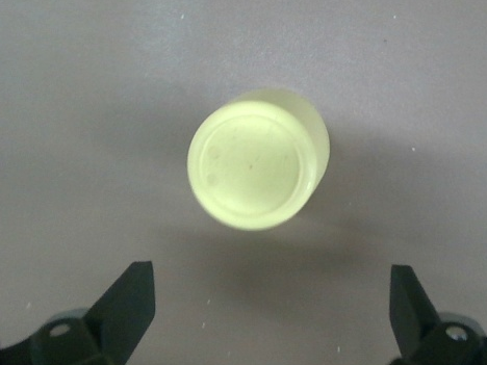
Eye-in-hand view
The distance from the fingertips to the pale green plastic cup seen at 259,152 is 5 cm.
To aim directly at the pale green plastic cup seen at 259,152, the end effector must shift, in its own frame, up.
